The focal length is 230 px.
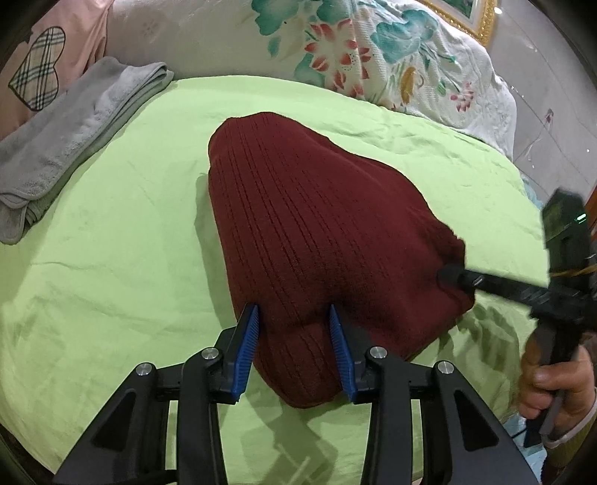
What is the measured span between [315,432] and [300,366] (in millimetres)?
64

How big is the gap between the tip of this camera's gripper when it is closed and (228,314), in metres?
0.06

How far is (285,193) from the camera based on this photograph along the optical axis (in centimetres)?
14.1

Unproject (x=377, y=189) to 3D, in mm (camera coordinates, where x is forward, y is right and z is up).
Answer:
(175, 67, 51)

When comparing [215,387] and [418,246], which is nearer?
[215,387]

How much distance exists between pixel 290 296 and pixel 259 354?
0.04 meters

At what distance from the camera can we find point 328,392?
0.10 metres

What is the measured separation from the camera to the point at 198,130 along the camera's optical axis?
11.98 inches

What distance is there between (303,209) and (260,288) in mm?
52

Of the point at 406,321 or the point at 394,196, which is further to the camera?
the point at 394,196

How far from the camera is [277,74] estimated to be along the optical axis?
445 mm

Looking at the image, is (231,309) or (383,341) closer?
(383,341)

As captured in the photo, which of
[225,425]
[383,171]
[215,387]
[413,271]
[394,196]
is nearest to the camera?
[215,387]

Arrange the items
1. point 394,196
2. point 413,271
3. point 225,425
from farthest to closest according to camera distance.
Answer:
1. point 394,196
2. point 413,271
3. point 225,425

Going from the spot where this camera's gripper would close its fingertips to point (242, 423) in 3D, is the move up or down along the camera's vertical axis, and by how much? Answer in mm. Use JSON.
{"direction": "down", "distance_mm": 73}

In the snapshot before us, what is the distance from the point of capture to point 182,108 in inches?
13.08

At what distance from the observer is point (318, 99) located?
0.43 meters

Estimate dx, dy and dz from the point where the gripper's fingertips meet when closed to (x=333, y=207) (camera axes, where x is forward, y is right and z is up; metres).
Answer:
(0.006, 0.024, 0.062)

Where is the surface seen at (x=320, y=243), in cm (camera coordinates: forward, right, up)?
(12.1, 1.4, 0.5)

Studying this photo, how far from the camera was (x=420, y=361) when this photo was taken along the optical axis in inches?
6.27

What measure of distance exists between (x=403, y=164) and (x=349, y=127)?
0.413 ft

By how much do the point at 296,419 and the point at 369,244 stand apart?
121 mm

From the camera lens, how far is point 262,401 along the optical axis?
12.7 cm

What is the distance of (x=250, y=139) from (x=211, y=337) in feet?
0.52

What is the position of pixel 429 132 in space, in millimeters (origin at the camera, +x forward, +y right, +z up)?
(477, 357, 317)

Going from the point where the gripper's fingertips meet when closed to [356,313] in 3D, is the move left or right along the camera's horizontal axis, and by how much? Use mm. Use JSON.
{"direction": "right", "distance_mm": 35}

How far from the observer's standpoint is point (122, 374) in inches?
4.42
